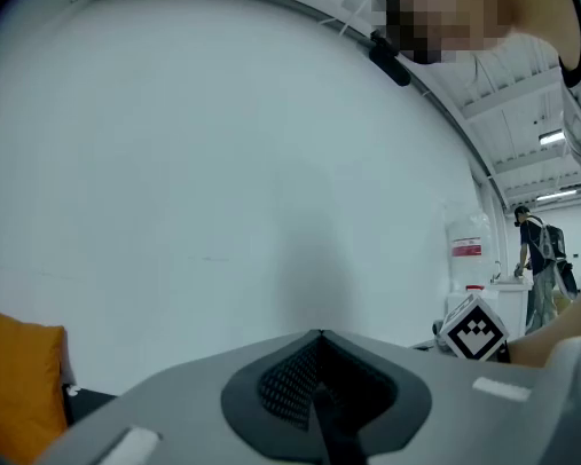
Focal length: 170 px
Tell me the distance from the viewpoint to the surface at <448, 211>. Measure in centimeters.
Around 79.2 cm.
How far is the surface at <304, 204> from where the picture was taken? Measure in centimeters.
I'd estimate 49.4 cm.
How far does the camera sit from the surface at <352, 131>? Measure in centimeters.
The surface at <352, 131> sits about 63.1 cm away.
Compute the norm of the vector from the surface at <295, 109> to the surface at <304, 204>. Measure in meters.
Roughly 0.357 m.
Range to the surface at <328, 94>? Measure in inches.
About 24.8 in from the camera.
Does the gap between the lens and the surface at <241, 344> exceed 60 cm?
no
